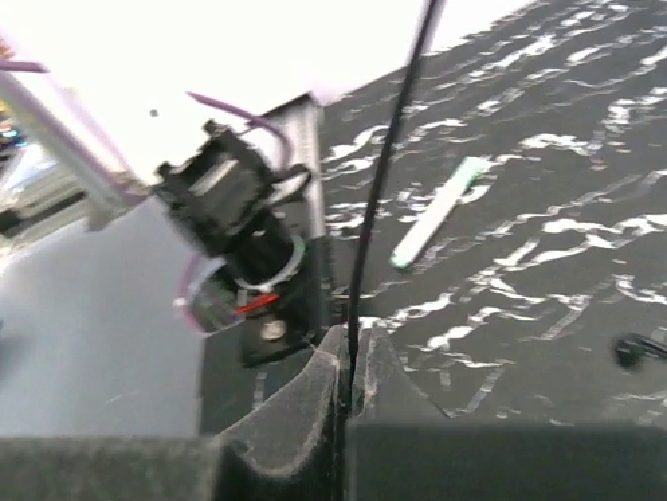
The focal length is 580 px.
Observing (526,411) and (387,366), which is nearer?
(387,366)

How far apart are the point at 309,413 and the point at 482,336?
31.8cm

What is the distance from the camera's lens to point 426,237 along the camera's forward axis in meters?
0.473

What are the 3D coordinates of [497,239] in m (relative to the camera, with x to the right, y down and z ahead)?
(0.126, -0.008, 0.439)

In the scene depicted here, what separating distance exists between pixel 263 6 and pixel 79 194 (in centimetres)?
43.6

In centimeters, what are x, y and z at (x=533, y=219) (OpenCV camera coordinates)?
(15.4, -2.4, 43.6)

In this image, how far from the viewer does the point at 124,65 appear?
1.350ft

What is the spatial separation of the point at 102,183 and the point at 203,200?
0.422 m

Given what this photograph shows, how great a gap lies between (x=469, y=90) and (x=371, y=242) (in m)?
0.210

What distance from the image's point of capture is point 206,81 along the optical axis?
737 millimetres

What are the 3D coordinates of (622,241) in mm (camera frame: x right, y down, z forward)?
(197, -7, 381)

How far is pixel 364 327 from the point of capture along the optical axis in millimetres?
447

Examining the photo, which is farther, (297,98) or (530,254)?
(297,98)

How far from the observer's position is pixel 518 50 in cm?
60.3

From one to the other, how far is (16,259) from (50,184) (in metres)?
0.141

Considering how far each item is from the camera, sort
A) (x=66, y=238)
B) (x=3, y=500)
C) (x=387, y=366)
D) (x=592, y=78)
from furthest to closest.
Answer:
1. (x=66, y=238)
2. (x=592, y=78)
3. (x=387, y=366)
4. (x=3, y=500)

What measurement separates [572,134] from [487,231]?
0.118 metres

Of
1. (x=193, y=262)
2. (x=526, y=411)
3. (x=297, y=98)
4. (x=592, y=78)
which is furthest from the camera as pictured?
(x=297, y=98)

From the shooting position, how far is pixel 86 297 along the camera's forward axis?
2.279 feet

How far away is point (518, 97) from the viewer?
549 millimetres

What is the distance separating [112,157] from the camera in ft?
2.609

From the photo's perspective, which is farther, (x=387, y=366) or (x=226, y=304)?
(x=226, y=304)

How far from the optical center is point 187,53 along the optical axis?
0.712 m
